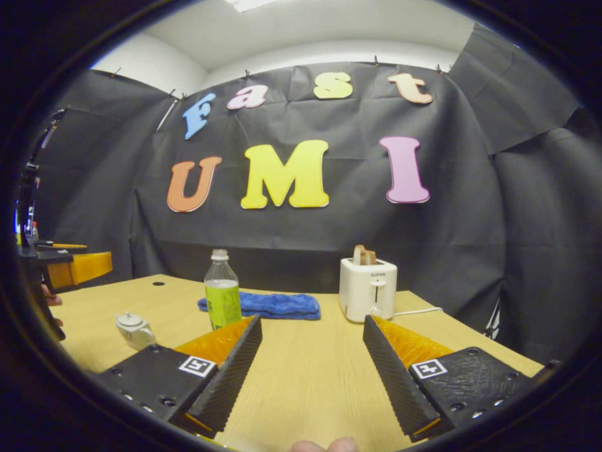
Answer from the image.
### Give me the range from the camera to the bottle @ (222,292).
310 mm from the camera.

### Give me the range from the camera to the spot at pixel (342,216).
712 mm from the camera.

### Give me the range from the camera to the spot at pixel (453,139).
592 mm from the camera.

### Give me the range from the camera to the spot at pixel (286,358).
294 mm from the camera.

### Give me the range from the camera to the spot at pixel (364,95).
795 mm from the camera.

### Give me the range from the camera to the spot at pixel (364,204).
694 mm from the camera.

